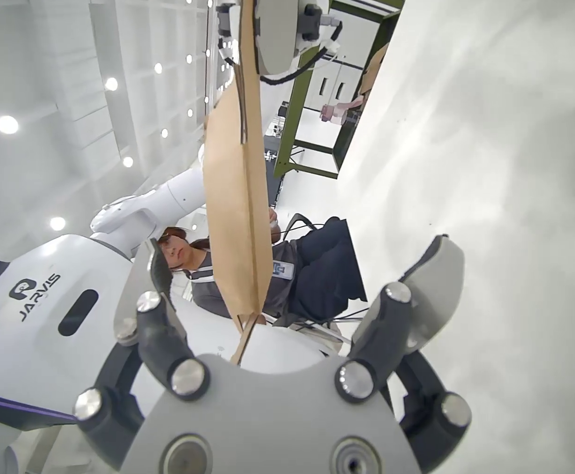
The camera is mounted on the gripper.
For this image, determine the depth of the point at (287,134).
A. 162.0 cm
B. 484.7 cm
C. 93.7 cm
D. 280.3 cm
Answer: C
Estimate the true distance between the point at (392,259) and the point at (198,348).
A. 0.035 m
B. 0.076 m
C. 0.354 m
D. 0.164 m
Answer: C
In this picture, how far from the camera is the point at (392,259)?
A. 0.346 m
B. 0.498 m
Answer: A
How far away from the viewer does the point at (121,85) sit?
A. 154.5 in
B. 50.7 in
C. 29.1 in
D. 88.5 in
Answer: A
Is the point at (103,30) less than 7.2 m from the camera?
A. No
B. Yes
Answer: B
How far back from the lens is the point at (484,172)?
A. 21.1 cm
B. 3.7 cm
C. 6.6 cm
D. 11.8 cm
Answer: A
